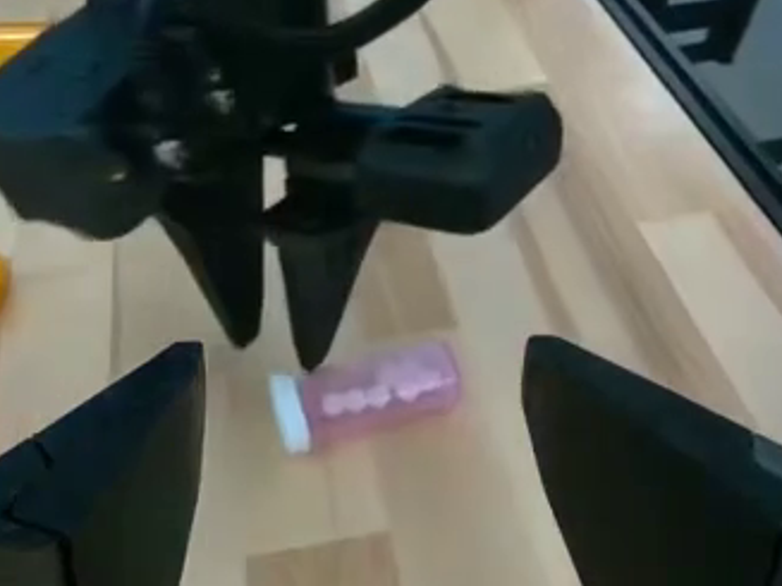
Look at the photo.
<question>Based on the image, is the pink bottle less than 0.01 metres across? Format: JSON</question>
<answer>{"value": false}</answer>
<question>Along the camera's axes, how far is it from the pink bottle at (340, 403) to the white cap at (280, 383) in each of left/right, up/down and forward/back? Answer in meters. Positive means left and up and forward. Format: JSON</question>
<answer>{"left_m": 0.021, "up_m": 0.006, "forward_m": 0.005}</answer>
